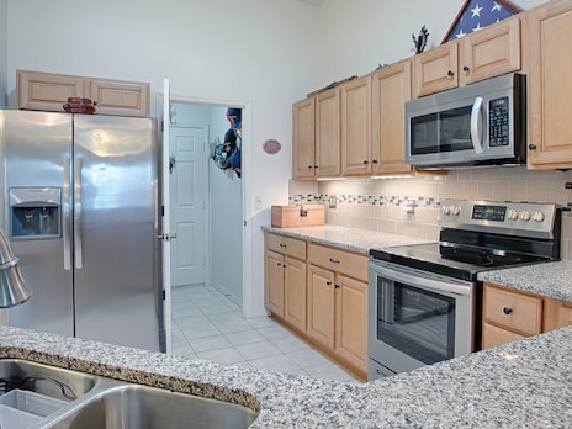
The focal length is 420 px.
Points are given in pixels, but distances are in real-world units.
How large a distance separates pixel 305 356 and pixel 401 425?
8.82ft

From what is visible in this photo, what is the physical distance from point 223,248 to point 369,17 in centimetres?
299

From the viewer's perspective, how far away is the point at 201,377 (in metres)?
0.81

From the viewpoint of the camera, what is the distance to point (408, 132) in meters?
2.64

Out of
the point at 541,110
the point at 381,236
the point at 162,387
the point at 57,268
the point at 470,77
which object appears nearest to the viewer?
the point at 162,387

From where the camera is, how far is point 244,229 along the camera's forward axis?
13.5 feet

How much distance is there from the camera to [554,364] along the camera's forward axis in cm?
78

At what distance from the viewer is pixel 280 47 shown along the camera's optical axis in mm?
4180

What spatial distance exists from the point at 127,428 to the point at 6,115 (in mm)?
2473

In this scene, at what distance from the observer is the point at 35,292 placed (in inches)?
105

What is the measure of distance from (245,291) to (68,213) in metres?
1.89

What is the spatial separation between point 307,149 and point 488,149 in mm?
2027

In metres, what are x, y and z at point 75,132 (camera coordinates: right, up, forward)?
(-1.34, 0.52, 2.74)

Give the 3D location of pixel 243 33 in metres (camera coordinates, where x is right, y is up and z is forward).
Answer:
(-0.40, 1.71, 4.01)

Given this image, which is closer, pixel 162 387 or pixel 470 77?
pixel 162 387

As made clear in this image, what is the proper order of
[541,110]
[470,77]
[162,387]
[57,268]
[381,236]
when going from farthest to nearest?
[381,236]
[57,268]
[470,77]
[541,110]
[162,387]

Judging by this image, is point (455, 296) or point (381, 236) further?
point (381, 236)

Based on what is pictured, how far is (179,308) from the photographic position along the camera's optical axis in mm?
4515

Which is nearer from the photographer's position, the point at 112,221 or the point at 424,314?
the point at 424,314

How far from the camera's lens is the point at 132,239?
9.43ft

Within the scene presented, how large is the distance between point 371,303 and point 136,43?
2.87 meters

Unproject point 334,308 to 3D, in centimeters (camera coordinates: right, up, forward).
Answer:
(34, -66, 295)

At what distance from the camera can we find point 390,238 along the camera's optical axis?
308cm
